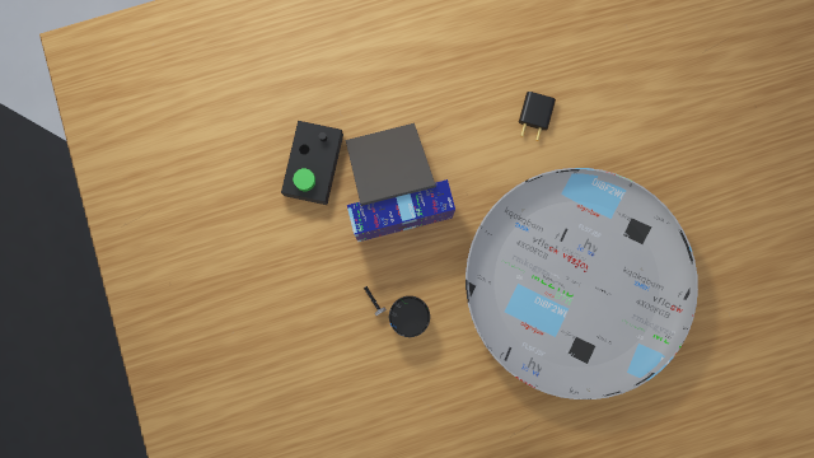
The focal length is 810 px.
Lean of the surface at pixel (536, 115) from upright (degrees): 90°
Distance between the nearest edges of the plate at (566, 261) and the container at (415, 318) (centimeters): 4.4 centimeters
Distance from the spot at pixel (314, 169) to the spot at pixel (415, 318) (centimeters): 21.1 centimeters
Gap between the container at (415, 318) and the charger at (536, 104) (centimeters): 23.2 centimeters
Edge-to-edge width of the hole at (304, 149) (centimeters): 1.2 centimeters
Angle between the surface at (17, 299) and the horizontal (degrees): 90°
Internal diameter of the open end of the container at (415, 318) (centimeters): 4.5 centimeters
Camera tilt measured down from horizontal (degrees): 82°
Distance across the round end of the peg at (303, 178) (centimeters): 2.5 centimeters
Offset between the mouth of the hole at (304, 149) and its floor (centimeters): 1.6 centimeters
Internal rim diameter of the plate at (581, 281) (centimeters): 26.3 centimeters
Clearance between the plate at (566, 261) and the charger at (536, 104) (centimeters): 4.7 centimeters
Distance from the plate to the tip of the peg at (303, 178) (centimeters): 1.3 centimeters
